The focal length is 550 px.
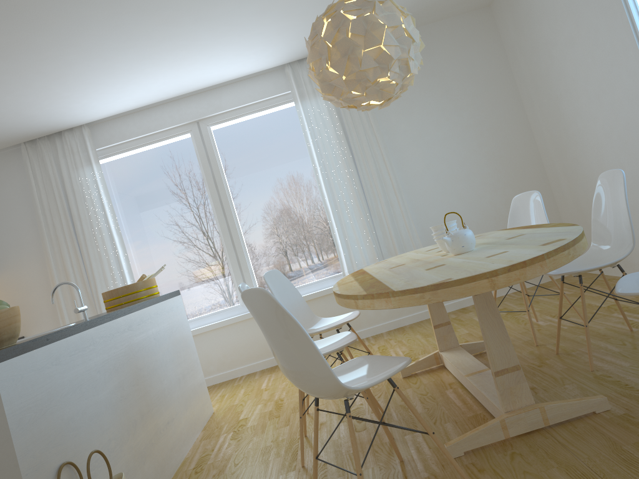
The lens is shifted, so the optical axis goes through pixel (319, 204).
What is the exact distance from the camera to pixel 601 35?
379 cm

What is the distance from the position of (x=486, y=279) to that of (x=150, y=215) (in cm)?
415

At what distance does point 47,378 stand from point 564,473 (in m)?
1.89

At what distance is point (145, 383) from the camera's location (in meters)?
3.02

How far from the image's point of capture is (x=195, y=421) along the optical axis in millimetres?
3642

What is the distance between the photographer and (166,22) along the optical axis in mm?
3728

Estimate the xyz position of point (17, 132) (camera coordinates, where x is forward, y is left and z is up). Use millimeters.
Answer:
(4922, 2694, 643)

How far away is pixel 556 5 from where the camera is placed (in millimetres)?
4230

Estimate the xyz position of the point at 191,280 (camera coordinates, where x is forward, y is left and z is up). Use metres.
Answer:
(5.32, 1.24, -0.73)

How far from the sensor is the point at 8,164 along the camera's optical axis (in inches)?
209

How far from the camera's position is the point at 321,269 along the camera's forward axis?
5.32 metres

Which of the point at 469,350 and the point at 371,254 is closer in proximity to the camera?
the point at 469,350

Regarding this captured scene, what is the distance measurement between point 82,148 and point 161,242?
117 centimetres

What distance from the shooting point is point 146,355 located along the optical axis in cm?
315

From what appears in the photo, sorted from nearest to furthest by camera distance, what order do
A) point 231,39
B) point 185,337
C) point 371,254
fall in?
point 185,337
point 231,39
point 371,254

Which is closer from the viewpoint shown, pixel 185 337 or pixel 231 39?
pixel 185 337

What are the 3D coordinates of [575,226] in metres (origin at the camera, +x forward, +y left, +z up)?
(2.40, -1.12, -0.09)

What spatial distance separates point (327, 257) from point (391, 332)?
92 centimetres

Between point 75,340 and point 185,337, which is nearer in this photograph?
point 75,340

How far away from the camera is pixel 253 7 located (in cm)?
391

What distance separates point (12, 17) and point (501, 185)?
13.7 ft

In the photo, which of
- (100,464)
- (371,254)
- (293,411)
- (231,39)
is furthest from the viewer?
(371,254)

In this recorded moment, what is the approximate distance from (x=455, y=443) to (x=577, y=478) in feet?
1.66
